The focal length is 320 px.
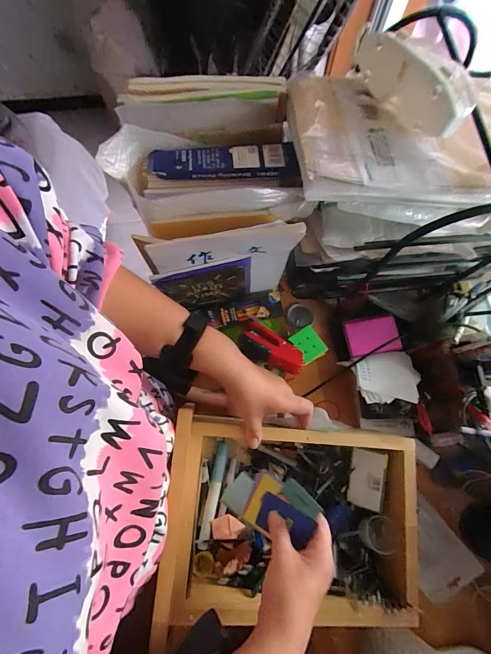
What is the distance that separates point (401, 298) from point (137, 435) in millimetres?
547

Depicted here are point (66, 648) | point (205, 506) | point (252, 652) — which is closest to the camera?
point (66, 648)

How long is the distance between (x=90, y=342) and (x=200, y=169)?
281 mm

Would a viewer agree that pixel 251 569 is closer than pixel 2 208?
No

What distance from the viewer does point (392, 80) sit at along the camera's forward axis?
1.269ft

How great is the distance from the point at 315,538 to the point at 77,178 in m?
1.594

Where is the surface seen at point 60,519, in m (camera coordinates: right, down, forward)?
(-0.094, 0.097, 0.162)

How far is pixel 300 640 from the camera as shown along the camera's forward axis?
28.8 cm

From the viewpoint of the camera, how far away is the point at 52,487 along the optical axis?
159mm

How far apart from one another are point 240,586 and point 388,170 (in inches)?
22.07

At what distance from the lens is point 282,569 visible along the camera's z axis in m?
0.324

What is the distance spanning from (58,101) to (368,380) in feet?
8.058

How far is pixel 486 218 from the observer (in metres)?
0.386

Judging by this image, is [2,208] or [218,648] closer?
[2,208]

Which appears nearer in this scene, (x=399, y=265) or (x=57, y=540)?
(x=57, y=540)

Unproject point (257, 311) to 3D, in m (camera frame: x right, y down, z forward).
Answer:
(0.023, -0.030, 0.600)

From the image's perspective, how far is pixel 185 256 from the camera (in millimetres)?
410

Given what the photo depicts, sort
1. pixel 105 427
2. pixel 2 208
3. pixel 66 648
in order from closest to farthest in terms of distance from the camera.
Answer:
pixel 66 648 → pixel 105 427 → pixel 2 208

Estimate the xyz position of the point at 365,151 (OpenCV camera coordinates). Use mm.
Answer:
(138, -202, 368)

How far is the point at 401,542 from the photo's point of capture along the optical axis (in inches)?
17.25

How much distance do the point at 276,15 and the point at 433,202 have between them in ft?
1.497

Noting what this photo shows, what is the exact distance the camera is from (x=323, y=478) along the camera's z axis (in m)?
0.495

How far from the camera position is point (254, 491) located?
400mm
